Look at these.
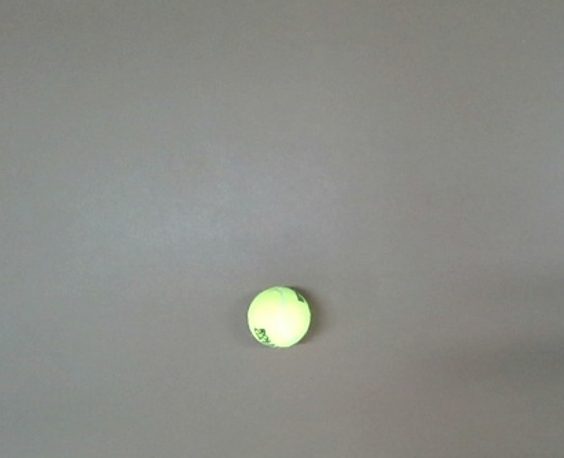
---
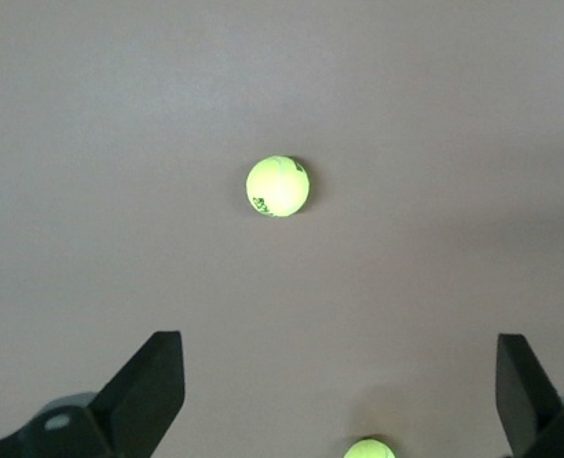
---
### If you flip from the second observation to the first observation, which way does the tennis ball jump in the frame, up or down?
down

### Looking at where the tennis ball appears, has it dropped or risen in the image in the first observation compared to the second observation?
dropped

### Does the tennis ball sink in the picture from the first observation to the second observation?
no

